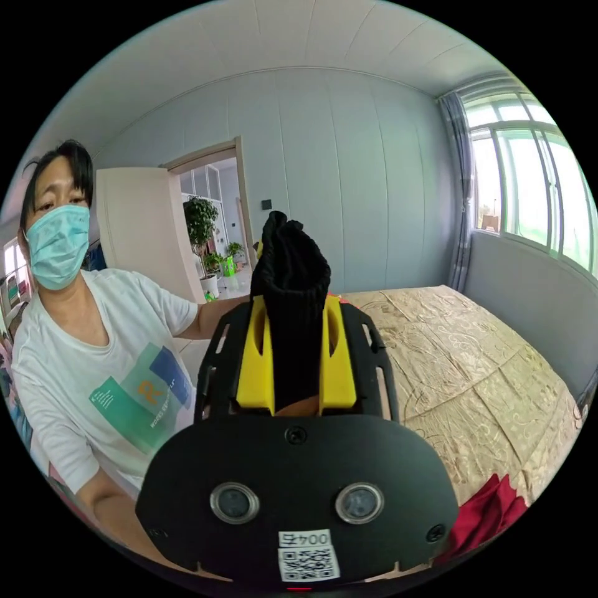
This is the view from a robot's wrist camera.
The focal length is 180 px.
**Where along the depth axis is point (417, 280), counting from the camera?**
2.830 meters

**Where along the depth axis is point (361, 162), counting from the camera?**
1.955 meters

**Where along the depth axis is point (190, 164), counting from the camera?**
1.918 meters

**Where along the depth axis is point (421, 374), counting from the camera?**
0.938 meters

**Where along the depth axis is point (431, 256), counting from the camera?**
2.590 meters

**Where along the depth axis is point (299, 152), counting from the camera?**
1.908 meters

